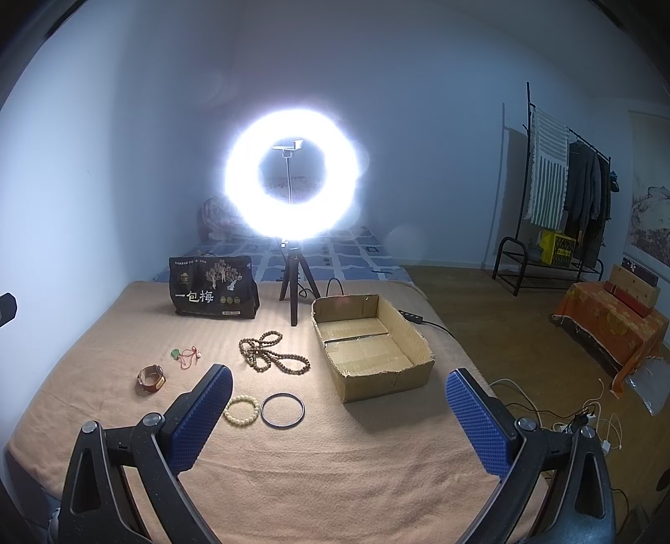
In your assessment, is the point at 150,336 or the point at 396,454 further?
the point at 150,336

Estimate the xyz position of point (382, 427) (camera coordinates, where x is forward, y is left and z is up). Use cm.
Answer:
(34.4, -6.9, -20.5)

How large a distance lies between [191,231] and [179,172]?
1.038 ft

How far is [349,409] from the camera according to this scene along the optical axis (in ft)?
1.245

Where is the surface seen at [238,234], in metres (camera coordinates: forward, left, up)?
(1.350, 0.553, 0.315)

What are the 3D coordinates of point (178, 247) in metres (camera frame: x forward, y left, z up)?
(1.028, 0.735, 0.202)

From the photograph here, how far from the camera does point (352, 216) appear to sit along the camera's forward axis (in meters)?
1.788

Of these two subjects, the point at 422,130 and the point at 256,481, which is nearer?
the point at 256,481

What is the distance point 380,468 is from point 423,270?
1.811m

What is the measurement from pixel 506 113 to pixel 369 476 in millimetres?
2531

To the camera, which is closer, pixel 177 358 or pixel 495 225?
pixel 177 358

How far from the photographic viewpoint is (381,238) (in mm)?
1883

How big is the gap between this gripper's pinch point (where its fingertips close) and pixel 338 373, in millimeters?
255

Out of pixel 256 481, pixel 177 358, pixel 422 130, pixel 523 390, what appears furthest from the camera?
pixel 422 130

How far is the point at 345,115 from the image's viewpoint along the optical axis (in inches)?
57.77

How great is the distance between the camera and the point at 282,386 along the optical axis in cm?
41.3

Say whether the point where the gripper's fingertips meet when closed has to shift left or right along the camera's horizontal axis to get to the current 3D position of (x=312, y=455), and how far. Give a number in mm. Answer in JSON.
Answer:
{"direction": "left", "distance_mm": 35}

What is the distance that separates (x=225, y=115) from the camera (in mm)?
1350

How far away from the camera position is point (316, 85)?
1347 mm

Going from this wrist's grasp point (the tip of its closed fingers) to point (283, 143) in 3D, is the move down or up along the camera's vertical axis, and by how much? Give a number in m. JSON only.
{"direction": "up", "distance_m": 0.375}

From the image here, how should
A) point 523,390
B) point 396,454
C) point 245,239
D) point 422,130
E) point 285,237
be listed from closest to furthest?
point 396,454 → point 285,237 → point 523,390 → point 245,239 → point 422,130

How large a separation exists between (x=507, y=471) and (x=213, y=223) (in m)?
1.525

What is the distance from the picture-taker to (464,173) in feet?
5.555

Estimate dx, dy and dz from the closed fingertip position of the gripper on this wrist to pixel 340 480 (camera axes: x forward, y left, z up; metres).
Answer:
(0.135, -0.004, -0.205)

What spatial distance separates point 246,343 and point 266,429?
0.744ft

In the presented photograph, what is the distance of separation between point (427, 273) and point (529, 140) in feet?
4.721

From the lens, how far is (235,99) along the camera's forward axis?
131.0cm
